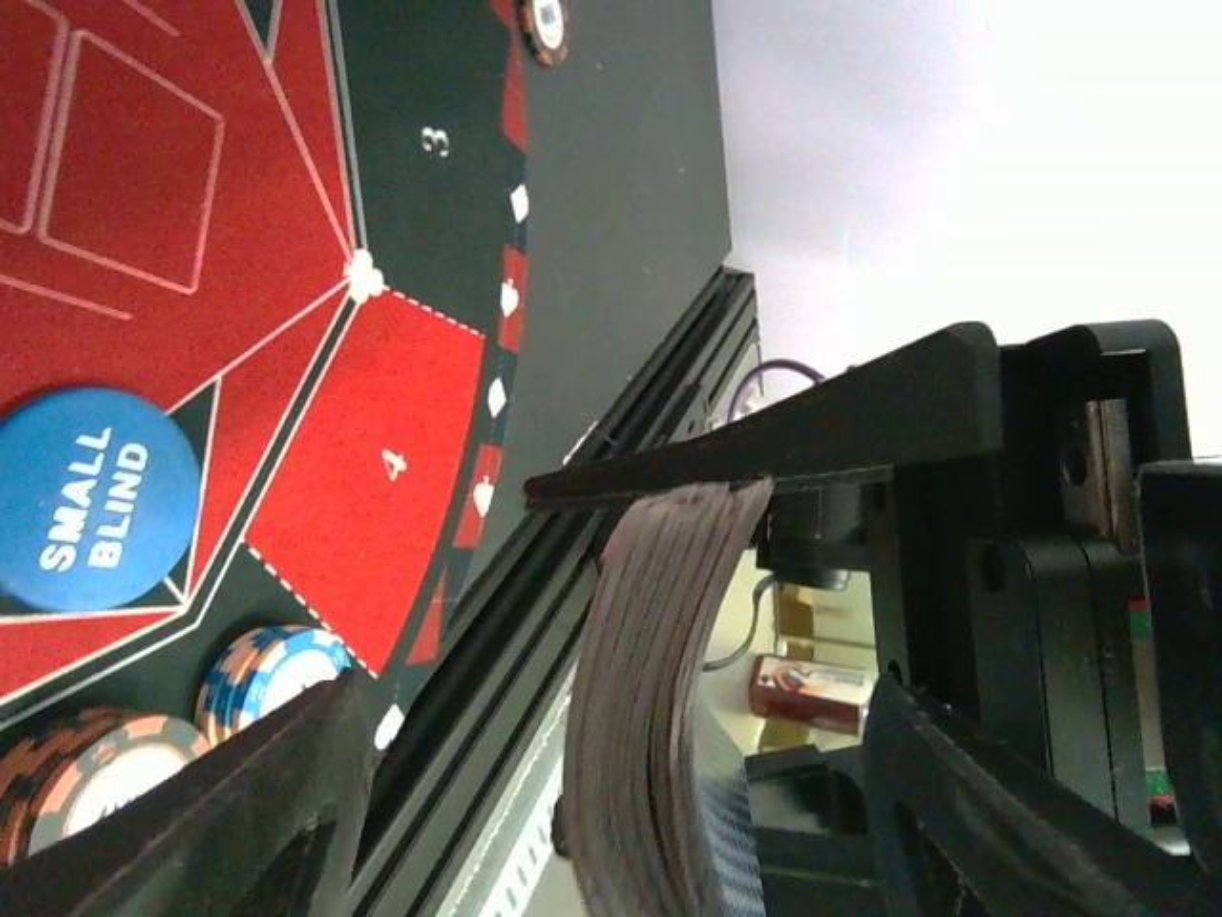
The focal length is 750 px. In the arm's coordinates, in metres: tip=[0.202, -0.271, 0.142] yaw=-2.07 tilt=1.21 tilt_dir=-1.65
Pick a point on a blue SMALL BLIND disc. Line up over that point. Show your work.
Blue SMALL BLIND disc: pixel (94, 501)
Going straight down, the gripper lands at: (7, 614)
Gap right in the image: about 0.016 m
Gap up in the image: about 0.020 m
Image right, in the arm's axes = (cos(yaw), sin(yaw)) = (cos(-2.07), sin(-2.07)) = (-0.479, -0.878)
Image up, in the arm's axes = (-sin(yaw), cos(yaw)) = (0.878, -0.479)
Move = gap right * image right + gap up * image up = 0.016 * (-0.479, -0.878) + 0.020 * (0.878, -0.479) = (0.010, -0.024) m
New position = tip + move = (0.202, -0.271) + (0.010, -0.024) = (0.212, -0.295) m
Length of the move = sqrt(0.010^2 + (-0.024)^2) = 0.026 m
Lined up to begin with (within 0.02 m)? 0.026 >= 0.02, so no
